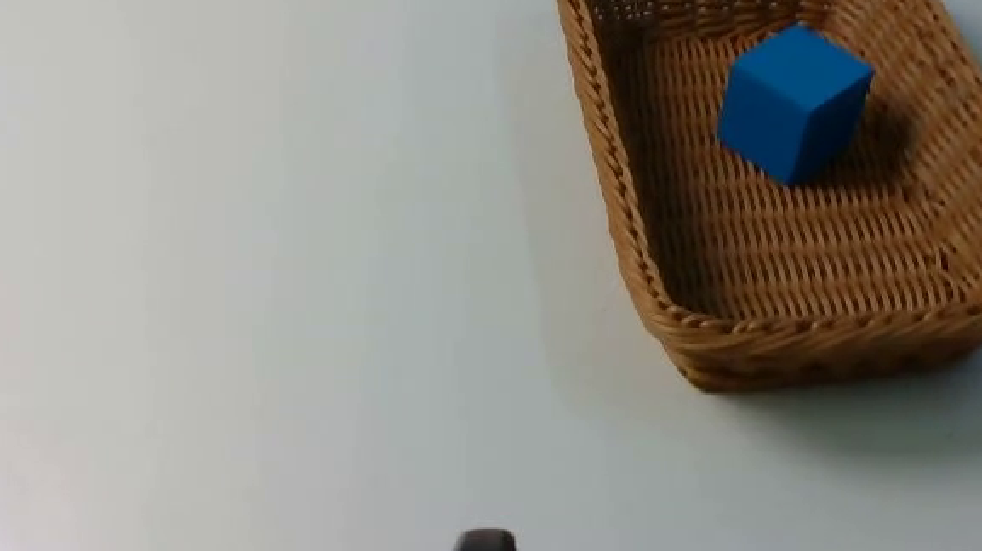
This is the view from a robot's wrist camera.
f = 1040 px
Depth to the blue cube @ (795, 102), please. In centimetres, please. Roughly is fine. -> around 51cm
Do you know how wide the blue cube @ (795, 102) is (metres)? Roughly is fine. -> around 0.08m
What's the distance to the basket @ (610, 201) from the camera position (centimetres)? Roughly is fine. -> around 47cm
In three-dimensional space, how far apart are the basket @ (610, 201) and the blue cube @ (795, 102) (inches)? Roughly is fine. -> around 5in
